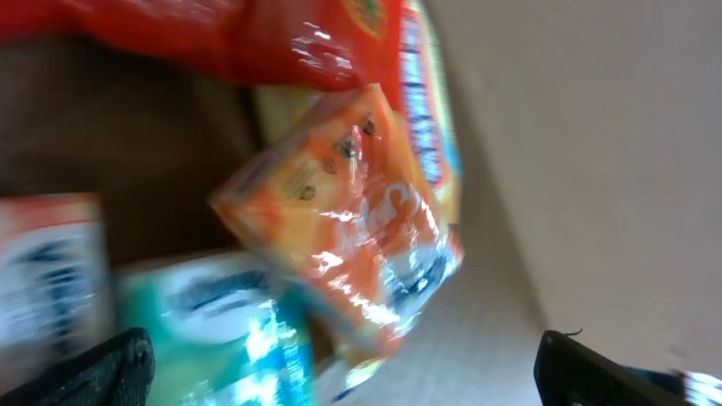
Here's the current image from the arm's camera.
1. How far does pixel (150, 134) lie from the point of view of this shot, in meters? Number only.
0.117
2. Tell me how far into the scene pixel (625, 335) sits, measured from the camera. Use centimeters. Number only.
41.8
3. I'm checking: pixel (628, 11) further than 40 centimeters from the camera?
No.
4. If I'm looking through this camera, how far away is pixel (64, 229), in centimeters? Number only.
8.0
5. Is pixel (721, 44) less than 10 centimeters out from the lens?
No.
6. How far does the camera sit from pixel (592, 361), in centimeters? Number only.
7.7
